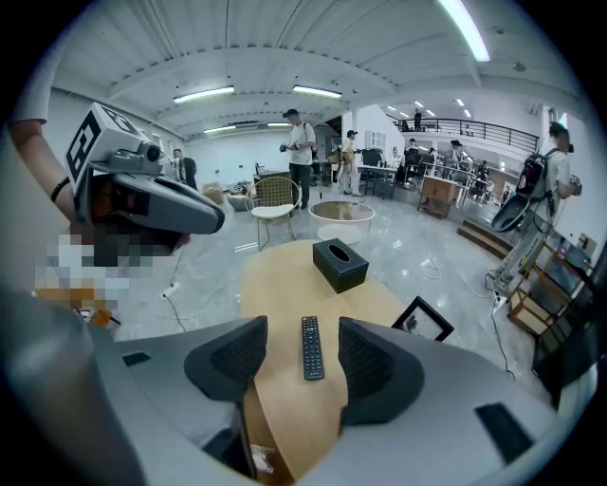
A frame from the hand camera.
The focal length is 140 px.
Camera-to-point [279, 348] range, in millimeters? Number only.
334
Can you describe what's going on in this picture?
A gripper reaches over a wooden table holding a remote, a dark tissue box and a picture frame, while several people stand around a large bright room with chairs and tables.
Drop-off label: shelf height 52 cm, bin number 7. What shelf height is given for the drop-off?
The shelf height given is 52 cm.
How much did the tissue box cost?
Can't tell from the photo.
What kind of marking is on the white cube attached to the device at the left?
A black and white square marker pattern
